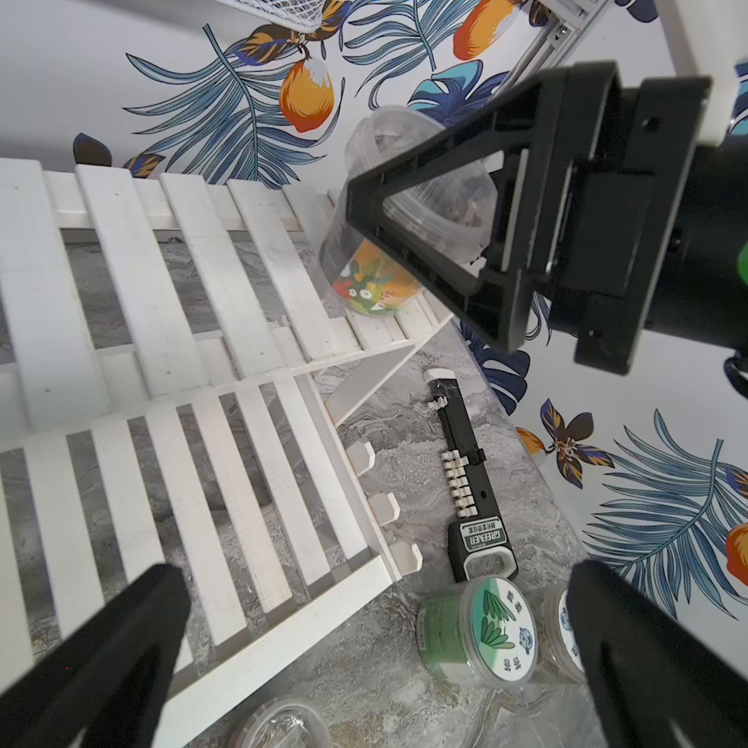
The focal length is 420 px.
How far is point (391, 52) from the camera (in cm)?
50.6
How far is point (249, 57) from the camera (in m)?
0.43
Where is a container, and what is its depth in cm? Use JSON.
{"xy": [560, 663], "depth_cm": 41.9}
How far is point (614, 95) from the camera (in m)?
0.11
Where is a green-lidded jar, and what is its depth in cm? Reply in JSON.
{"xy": [477, 634], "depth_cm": 37.2}
